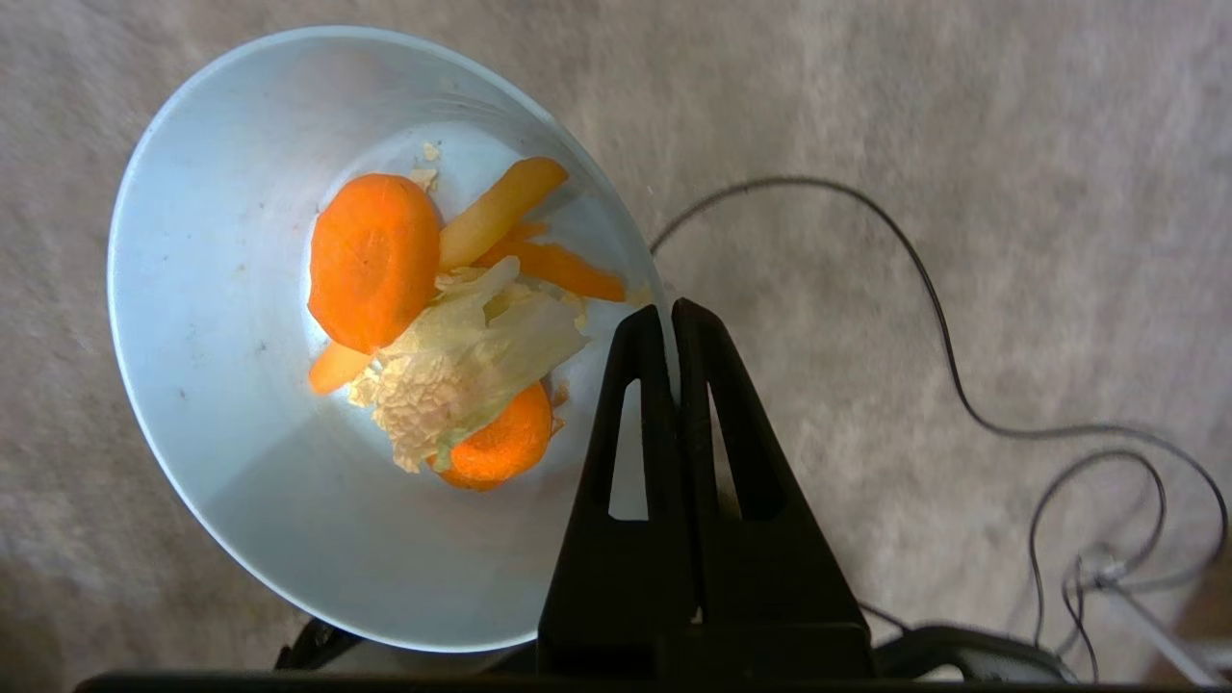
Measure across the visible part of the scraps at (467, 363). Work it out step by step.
Physical size: about 6.6 cm
Opposite edges: (467, 207), (467, 488)
Apparent size = 488 - 207 = 281 px
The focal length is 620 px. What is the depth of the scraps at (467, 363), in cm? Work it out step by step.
Depth = focal length * physical size / apparent size = 620 * 6.6 / 281 = 14.6 cm
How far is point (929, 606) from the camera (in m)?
0.942
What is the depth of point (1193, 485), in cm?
90.3
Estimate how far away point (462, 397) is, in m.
0.137
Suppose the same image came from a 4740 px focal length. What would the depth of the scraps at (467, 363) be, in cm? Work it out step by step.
Depth = focal length * physical size / apparent size = 4740 * 6.6 / 281 = 111.3 cm
